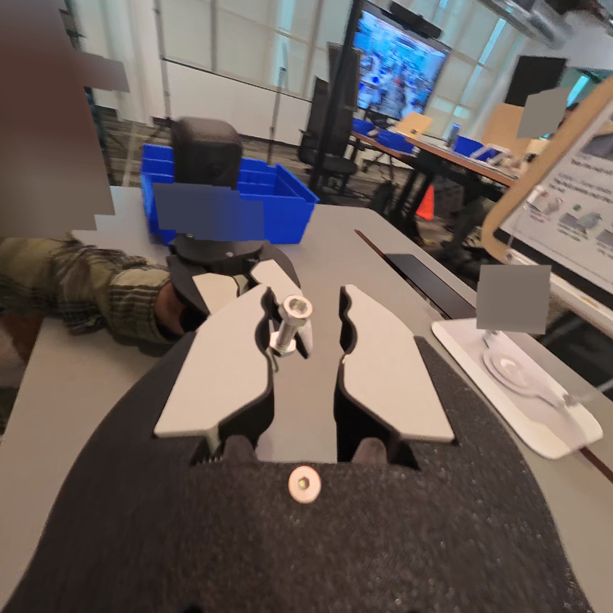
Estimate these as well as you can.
Operator: Point 253,96 is how far from the camera? [metres]
Robot: approximately 4.114 meters
Operator: Checking: how far is point 253,96 from point 397,295? [metres]
Robot: approximately 5.022 meters
Operator: Could you estimate how far point 397,295 is from the camera? [metres]
Robot: approximately 0.508 meters
Operator: How much further from the camera does point 428,212 appear to be than point 333,320? [metres]
Robot: approximately 3.235 meters
